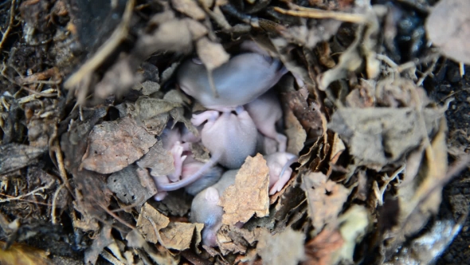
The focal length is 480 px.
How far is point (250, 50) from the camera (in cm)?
16.6
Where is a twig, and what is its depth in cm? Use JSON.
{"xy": [323, 14], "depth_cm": 13.2}
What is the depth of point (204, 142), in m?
0.183
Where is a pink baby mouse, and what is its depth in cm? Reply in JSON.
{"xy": [230, 80], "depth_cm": 16.6}
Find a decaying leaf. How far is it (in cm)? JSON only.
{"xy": [421, 191], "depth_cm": 12.9}
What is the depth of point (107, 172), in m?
0.156
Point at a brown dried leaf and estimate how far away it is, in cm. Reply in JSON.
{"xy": [382, 132], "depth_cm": 13.3}
